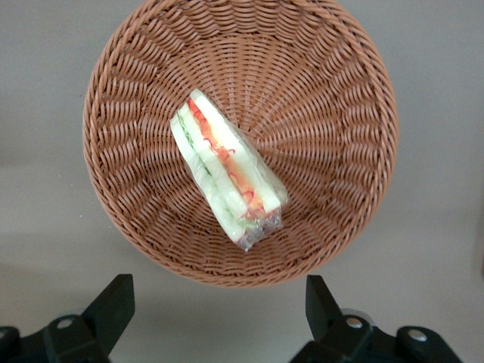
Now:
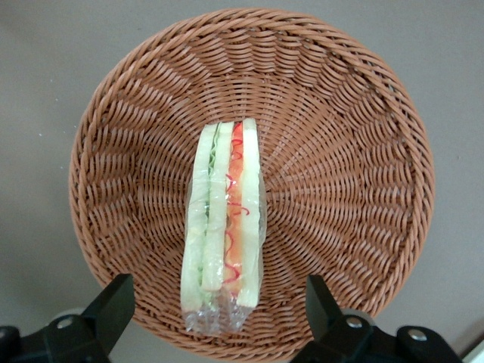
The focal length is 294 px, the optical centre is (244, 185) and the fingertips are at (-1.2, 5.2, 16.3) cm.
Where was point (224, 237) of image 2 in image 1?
[229, 178]
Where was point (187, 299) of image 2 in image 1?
[230, 232]
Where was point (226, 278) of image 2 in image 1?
[247, 201]
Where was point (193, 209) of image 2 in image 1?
[198, 177]
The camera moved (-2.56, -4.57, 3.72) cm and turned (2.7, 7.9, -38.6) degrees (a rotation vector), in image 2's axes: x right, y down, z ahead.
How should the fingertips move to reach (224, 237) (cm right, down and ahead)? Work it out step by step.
In image 1: (229, 178)
Lens distortion: small
Corrected for the turn = (229, 178) rotated by (-2.7, -7.9, 38.6) degrees = (194, 170)
Disparity in y = 170 - 237 = -67 px
Pixels from centre = 170 - 185 = -15 px
Depth = (focal length * move down - pixels from centre * move ahead) / disparity = (294 * (-4.57) - (-15) * 3.72) / (-67) = (-1343.58 - (-55.8)) / (-67) = -1287.78 / (-67) = 19.2 cm
Right of the camera = (x - centre x) * depth / focal length = (224 - 244) * 19.2 / 294 = -1.3 cm
Down from the camera = (y - centre y) * depth / focal length = (237 - 185) * 19.2 / 294 = 3.4 cm
Offset = (right, down, depth) - fingertips = (-1.3, 3.4, 19.2) - (-1.2, 5.2, 16.3) = (-0.1, -1.8, 2.9) cm
Would the fingertips close on that exact spot? no
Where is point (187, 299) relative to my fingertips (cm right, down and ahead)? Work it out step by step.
In image 1: (230, 232)
Lens distortion: small
Corrected for the turn = (230, 232) rotated by (-2.7, -7.9, 38.6) degrees = (160, 213)
Disparity in y = 213 - 299 = -86 px
Pixels from centre = 213 - 185 = 28 px
Depth = (focal length * move down - pixels from centre * move ahead) / disparity = (294 * (-4.57) - 28 * 3.72) / (-86) = (-1343.58 - 104.16) / (-86) = -1447.74 / (-86) = 16.8 cm
Right of the camera = (x - centre x) * depth / focal length = (187 - 244) * 16.8 / 294 = -3.3 cm
Down from the camera = (y - centre y) * depth / focal length = (299 - 185) * 16.8 / 294 = 6.5 cm
Offset = (right, down, depth) - fingertips = (-3.3, 6.5, 16.8) - (-1.2, 5.2, 16.3) = (-2.1, 1.3, 0.5) cm
Would the fingertips close on that exact spot? maybe
